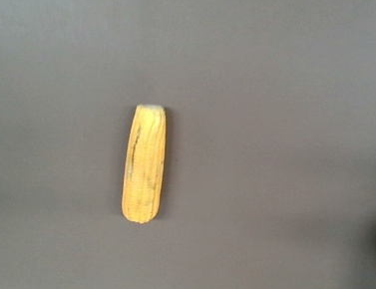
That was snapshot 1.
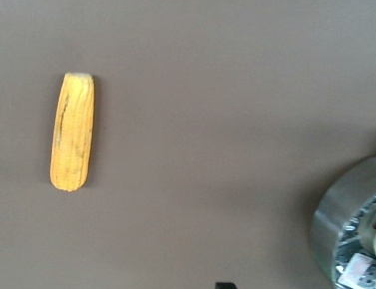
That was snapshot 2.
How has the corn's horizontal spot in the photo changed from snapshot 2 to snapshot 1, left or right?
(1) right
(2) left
1
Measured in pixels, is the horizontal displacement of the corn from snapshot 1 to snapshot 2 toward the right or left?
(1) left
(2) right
1
